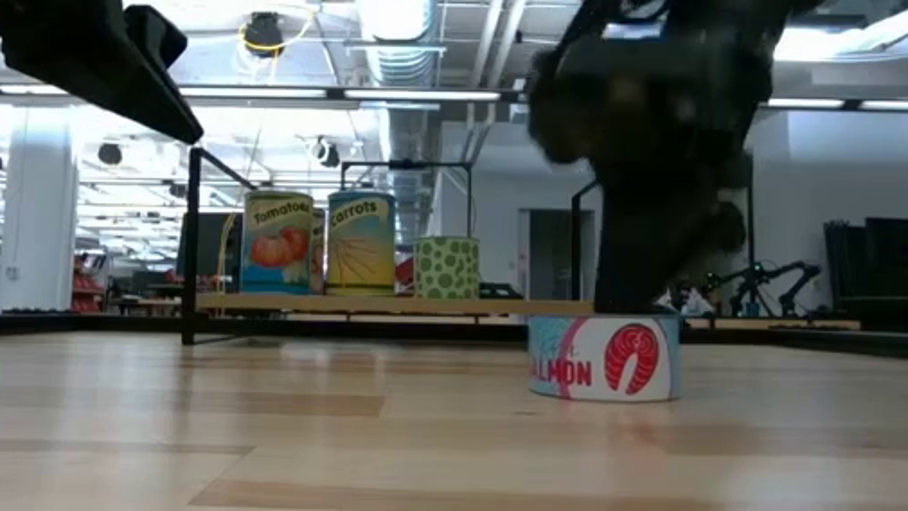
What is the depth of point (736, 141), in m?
0.273
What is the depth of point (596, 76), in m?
0.264
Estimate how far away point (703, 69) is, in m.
0.204
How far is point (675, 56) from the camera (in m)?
0.207
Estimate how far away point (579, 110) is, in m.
0.308
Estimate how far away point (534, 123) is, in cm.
31.9
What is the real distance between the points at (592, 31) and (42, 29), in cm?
23.8
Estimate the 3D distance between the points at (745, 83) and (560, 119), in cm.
8.7
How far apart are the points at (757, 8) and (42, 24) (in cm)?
32.8
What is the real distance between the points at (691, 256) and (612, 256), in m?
0.047
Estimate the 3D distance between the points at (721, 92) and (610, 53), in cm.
4.6
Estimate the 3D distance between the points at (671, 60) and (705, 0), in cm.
10.8
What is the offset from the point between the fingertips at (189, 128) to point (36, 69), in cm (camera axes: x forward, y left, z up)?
-3.2, 5.9, 2.1
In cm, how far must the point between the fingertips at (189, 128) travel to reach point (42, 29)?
7.4
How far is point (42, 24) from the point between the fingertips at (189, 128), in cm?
7.5
